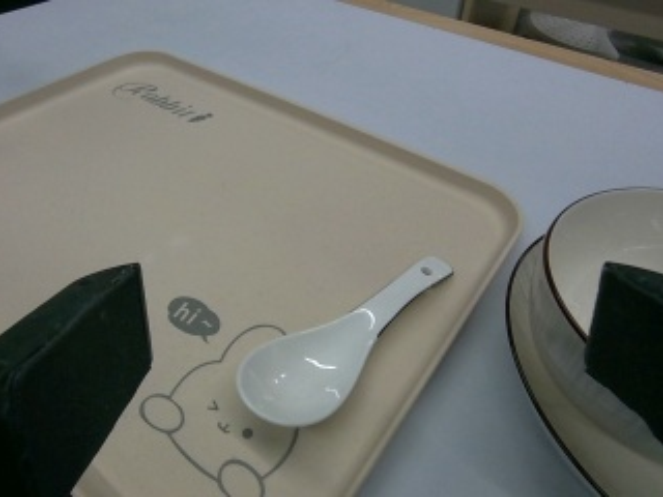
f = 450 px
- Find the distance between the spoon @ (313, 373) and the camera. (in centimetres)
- 20.1 cm
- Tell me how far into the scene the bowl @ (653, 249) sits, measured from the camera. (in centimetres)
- 19.8 cm
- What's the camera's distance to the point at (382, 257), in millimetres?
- 255 mm
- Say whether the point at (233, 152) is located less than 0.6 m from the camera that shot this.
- yes
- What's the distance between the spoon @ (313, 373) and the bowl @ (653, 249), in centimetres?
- 15.9 cm
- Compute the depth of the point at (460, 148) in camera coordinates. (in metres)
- 0.334 m
